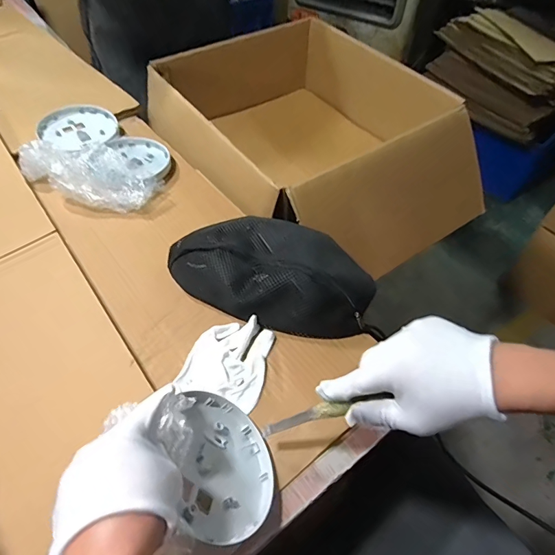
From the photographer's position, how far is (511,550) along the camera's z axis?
1.501ft

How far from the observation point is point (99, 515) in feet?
0.84

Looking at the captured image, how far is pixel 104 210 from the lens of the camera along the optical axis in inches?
24.68

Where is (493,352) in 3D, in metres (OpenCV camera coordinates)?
(0.166, 0.057, 0.306)

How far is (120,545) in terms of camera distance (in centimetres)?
24.3

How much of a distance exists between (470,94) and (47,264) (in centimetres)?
151.7

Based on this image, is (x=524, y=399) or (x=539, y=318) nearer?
(x=524, y=399)

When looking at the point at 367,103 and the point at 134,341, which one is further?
the point at 367,103

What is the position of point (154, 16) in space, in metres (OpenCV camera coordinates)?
(-0.254, -0.538, 0.822)

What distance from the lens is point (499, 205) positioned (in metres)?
1.58

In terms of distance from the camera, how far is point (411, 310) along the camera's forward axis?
1.36 meters

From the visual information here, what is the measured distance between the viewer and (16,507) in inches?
14.70

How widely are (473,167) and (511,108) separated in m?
0.83

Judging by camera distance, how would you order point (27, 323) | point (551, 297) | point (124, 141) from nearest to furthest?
point (27, 323) < point (124, 141) < point (551, 297)

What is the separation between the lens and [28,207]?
1.969 ft

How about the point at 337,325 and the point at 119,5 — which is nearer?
the point at 337,325

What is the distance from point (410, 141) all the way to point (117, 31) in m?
0.69

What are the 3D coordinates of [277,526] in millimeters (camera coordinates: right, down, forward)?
(0, 238, 382)

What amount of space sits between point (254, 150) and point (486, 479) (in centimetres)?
102.8

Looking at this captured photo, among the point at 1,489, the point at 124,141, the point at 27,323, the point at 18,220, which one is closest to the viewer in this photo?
the point at 1,489

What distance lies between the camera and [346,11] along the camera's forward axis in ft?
5.37

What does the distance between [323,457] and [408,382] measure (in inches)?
6.60

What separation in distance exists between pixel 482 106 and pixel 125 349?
59.12 inches
